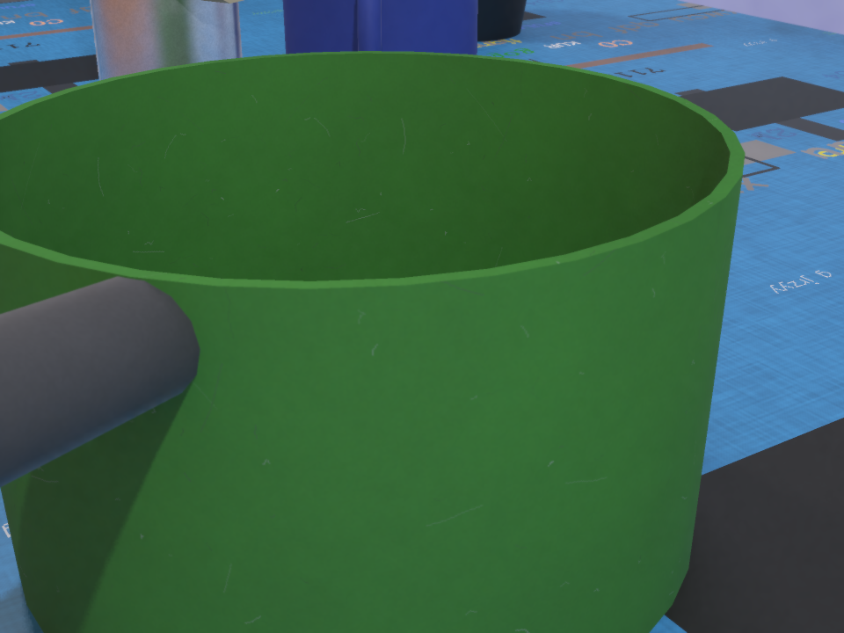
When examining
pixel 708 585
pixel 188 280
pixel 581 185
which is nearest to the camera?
pixel 188 280

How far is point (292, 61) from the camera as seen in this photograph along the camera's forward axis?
13.21 inches

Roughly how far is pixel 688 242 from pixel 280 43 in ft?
2.064

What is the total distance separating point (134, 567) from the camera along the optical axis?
8.67 inches

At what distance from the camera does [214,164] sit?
0.338m

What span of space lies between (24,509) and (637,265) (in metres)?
0.130

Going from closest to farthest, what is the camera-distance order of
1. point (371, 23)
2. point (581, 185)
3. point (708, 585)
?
point (708, 585), point (581, 185), point (371, 23)

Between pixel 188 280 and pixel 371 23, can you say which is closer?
pixel 188 280

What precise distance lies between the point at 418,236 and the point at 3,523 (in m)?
0.141

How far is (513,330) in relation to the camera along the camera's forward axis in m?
0.196

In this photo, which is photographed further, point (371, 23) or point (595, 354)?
point (371, 23)

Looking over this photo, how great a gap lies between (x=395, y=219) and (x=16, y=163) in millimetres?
114

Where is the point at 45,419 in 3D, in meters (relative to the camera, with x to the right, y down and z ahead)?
(-0.049, 0.014, 0.157)

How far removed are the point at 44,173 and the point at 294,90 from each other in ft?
0.253

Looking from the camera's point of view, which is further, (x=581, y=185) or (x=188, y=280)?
(x=581, y=185)

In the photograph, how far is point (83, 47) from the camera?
79.5 cm

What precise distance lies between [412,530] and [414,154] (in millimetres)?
163

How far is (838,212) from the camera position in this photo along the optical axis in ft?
1.619

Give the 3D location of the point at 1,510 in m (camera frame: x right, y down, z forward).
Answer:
(-0.105, 0.049, 0.300)

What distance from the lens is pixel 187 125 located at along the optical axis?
1.080 ft

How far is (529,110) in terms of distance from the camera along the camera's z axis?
32.9 centimetres

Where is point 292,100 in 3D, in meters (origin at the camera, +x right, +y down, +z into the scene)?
(-0.037, -0.061, 0.340)

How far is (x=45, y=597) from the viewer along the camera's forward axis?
247mm
